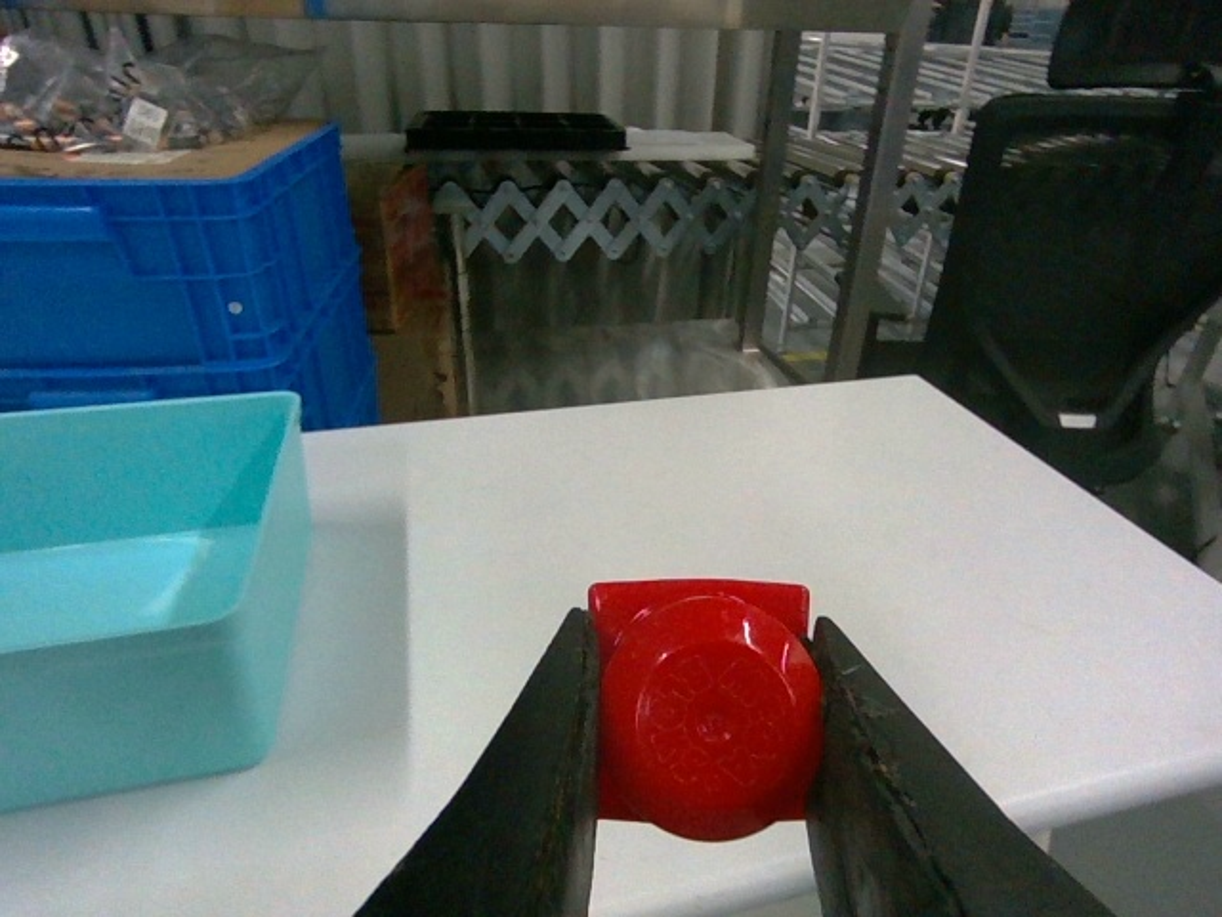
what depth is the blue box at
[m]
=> 0.505 meters
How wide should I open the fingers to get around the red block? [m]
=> 0.025 meters
